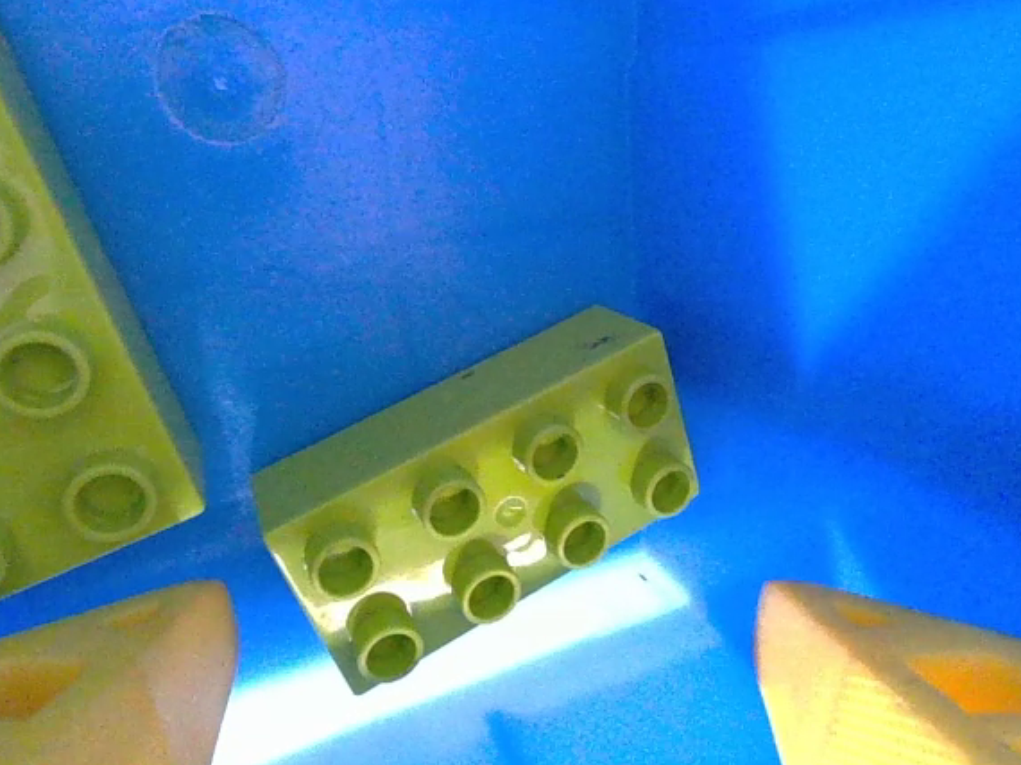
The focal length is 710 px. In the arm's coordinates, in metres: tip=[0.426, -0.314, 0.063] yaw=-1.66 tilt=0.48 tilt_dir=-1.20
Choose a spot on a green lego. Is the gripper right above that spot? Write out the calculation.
Green lego: pixel (434, 513)
Where the gripper would land: (459, 573)
Offset right in the picture ≈ -0.004 m
Offset up in the picture ≈ 0.010 m
Picture right, in the arm's axes = (cos(yaw), sin(yaw)) = (cos(-1.66), sin(-1.66)) = (-0.089, -0.996)
Picture up, in the arm's axes = (-sin(yaw), cos(yaw)) = (0.996, -0.089)
Move = offset right × picture right + offset up × picture up = -0.004 × (-0.089, -0.996) + 0.010 × (0.996, -0.089) = (0.010, 0.003) m
Goal = tip + move = (0.426, -0.314) + (0.010, 0.003) = (0.436, -0.311) m
Distance to move = √(0.010² + 0.003²) = 0.010 m
Lined up (within 0.02 m)? 0.010 < 0.02, so yes
